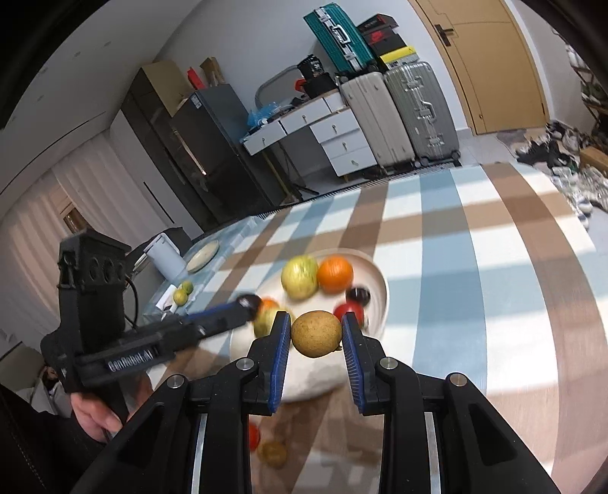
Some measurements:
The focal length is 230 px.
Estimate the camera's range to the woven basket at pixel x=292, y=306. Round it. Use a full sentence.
I don't see any woven basket in this image.
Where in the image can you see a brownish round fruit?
x=316, y=334
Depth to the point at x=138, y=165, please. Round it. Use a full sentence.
The camera depth at the point at x=138, y=165 is 2.43m.
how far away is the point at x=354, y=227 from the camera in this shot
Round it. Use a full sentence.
From the viewpoint of this photo, the point at x=354, y=227 is 0.39m away.
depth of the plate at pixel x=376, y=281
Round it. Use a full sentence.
The camera is separated from the plate at pixel x=376, y=281 by 0.25m.
